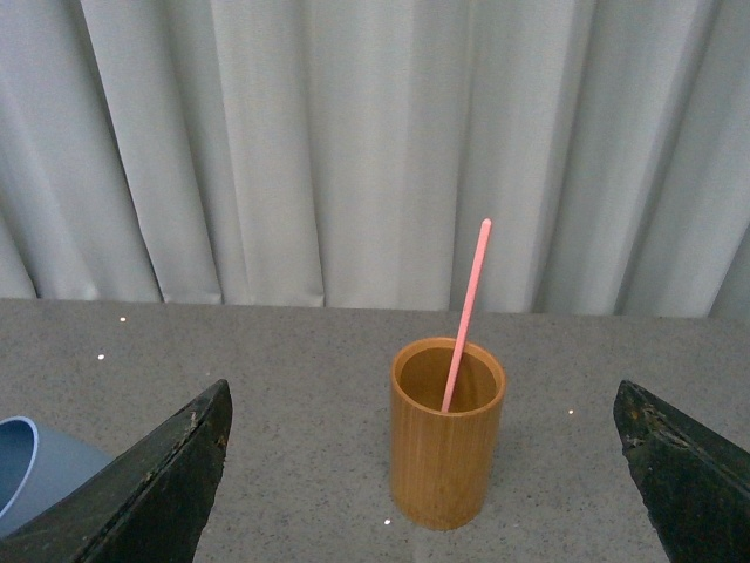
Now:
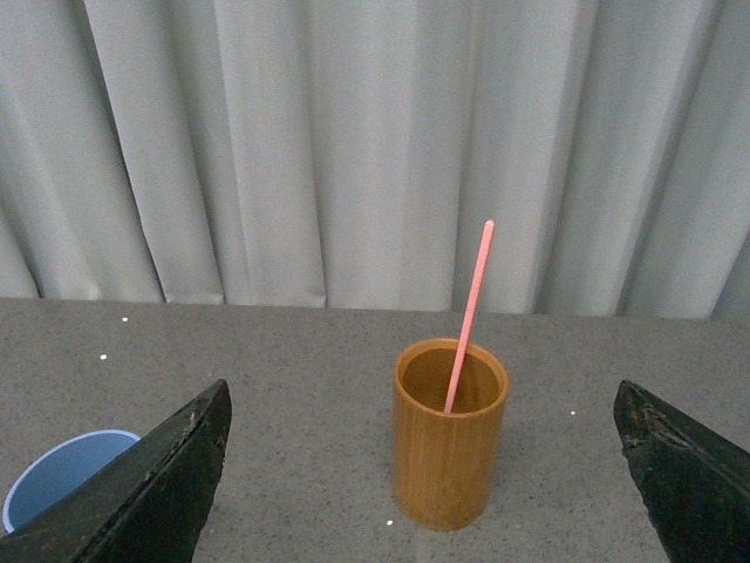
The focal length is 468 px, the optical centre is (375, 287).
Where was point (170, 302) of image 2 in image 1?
[168, 301]
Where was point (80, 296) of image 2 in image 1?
[78, 296]
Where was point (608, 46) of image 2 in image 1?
[605, 45]
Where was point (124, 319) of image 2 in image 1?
[122, 319]
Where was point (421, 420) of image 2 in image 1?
[418, 419]
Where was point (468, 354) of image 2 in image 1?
[465, 353]
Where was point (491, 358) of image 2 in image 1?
[489, 357]
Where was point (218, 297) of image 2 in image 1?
[216, 297]
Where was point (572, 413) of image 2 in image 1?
[570, 412]
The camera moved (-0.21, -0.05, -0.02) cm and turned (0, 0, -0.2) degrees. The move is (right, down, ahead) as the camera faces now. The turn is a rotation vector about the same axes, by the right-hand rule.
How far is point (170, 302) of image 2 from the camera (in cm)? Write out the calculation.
In image 1: (168, 301)
Lens distortion: small
Corrected for the turn = (168, 301) rotated by (0, 0, 0.2) degrees = (168, 300)
Parallax in x = 168 − 170 = -2 px, too small to triangulate
Depth ≈ 64.5 cm
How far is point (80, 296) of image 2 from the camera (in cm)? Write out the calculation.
In image 1: (78, 296)
Lens distortion: small
Corrected for the turn = (78, 296) rotated by (0, 0, 0.2) degrees = (78, 295)
Parallax in x = 78 − 80 = -2 px, too small to triangulate
Depth ≈ 66.1 cm
